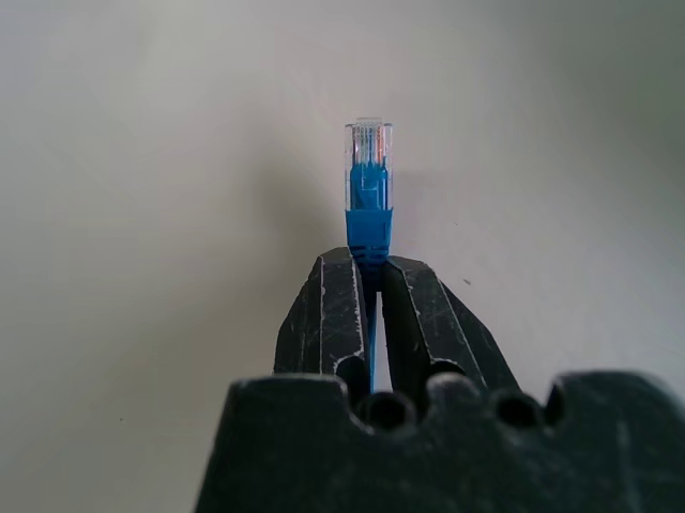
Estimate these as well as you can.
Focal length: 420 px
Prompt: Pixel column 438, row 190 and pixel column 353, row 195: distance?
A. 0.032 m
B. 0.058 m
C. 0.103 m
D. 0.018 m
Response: A

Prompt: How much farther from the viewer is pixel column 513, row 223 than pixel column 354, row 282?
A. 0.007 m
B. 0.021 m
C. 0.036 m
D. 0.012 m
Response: C

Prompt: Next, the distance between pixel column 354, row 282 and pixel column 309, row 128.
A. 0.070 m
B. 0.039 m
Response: A

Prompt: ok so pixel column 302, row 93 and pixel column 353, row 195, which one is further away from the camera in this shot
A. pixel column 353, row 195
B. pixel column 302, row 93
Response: B

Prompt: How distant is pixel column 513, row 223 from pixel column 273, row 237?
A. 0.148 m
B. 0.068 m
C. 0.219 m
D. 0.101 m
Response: B

